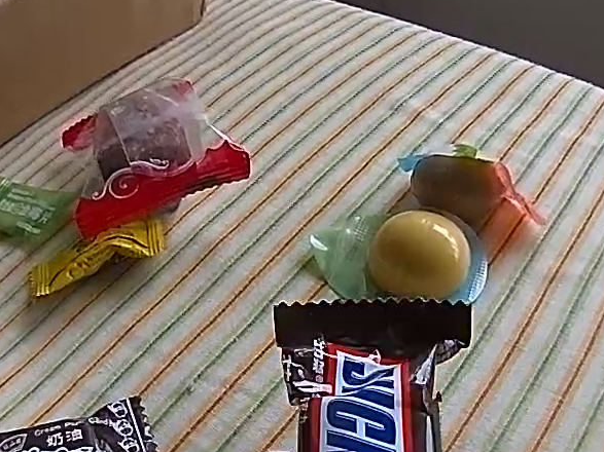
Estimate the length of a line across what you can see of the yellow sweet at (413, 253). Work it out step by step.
True span ≈ 2.8 cm
Endpoints: (370, 250), (470, 257)
Apparent span = √((470 - 370)² + (257 - 250)²) = 100 px
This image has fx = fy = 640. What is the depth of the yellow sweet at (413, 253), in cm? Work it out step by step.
Distance from the camera = focal length × true span / apparent span = 640 × 2.8 / 100 = 17.9 cm
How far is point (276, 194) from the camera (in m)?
0.21
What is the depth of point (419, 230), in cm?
17.3
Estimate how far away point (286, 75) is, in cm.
25.4
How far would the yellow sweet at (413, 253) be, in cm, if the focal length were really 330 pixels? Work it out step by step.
Distance from the camera = focal length × true span / apparent span = 330 × 2.8 / 100 = 9.2 cm
